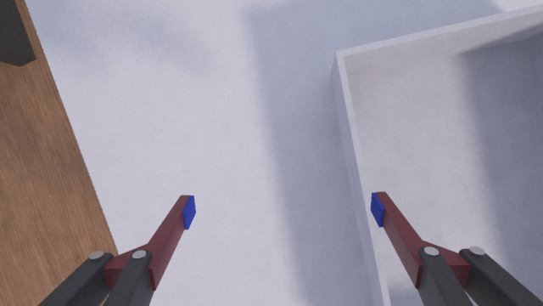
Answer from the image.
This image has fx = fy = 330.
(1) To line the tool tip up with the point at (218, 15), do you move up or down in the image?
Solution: Up
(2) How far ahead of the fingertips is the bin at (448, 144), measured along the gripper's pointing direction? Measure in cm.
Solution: Around 12.7 cm
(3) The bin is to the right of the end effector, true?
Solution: Yes
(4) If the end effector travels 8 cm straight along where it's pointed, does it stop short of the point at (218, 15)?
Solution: Yes
